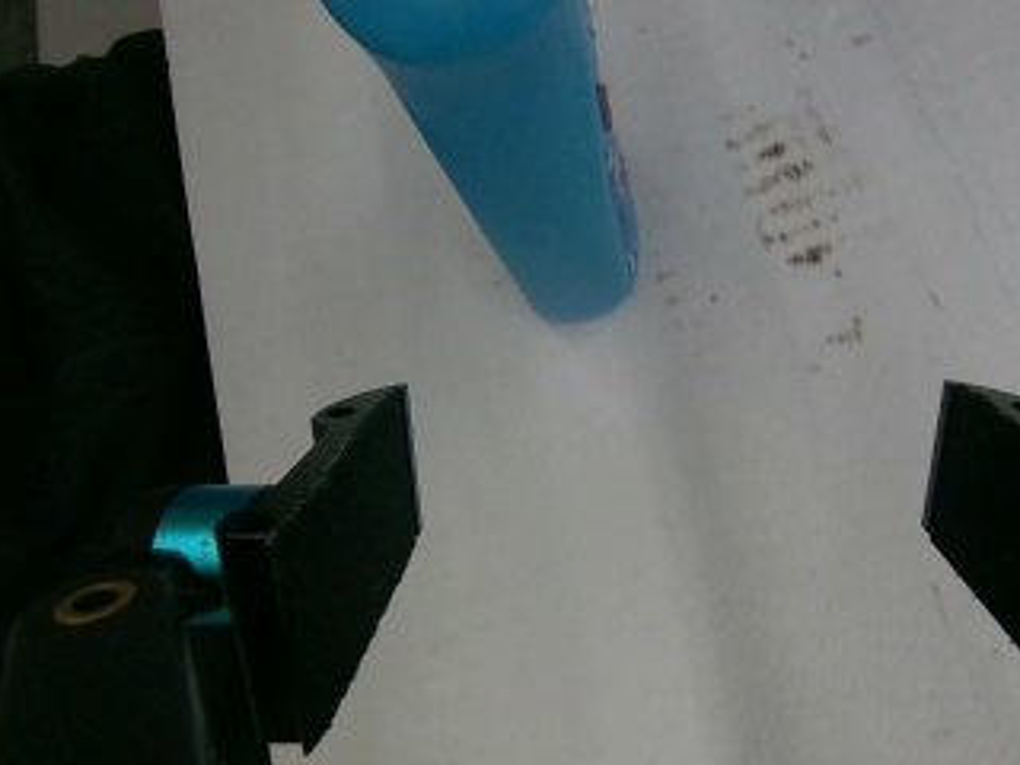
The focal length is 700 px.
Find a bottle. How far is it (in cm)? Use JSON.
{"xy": [489, 65], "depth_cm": 11.9}
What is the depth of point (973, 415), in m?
0.094
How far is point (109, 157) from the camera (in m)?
0.319
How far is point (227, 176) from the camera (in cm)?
29.8
